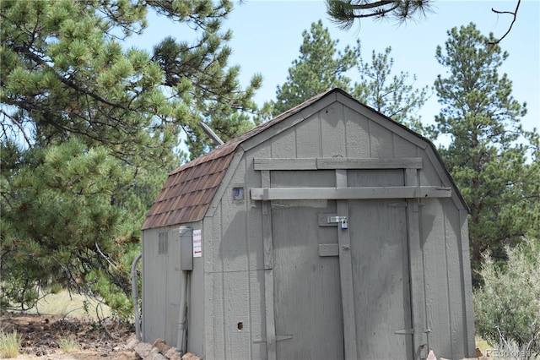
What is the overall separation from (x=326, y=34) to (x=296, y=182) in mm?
21123

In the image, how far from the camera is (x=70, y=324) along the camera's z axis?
13.6 metres

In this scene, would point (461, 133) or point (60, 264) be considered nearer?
point (60, 264)

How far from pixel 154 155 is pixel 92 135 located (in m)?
1.31

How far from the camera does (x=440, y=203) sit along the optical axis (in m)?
8.16

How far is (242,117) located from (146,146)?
294 centimetres

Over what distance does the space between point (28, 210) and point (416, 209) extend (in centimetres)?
692

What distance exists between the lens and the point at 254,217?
7.54 metres

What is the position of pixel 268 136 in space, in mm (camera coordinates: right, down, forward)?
(-14, -491, 7719)

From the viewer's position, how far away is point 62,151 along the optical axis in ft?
35.3

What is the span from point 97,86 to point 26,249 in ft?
10.2

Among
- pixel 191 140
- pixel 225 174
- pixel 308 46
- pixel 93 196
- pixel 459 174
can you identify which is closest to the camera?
pixel 225 174

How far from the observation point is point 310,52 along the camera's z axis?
27734 millimetres

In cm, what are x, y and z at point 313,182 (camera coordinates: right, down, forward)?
(50, 3, 779)

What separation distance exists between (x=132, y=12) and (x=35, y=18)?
137 inches

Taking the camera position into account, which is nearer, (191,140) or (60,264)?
(60,264)

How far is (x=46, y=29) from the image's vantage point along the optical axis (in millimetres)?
11766

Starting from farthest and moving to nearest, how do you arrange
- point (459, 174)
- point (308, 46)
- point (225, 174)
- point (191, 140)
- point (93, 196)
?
point (308, 46) > point (459, 174) > point (191, 140) > point (93, 196) > point (225, 174)

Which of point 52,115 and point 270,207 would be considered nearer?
point 270,207

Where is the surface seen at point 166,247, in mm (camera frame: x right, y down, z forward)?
(-1296, 841, 8562)

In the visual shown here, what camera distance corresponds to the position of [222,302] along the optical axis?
24.0ft

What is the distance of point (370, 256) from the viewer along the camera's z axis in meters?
7.86

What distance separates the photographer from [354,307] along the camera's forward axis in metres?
7.71
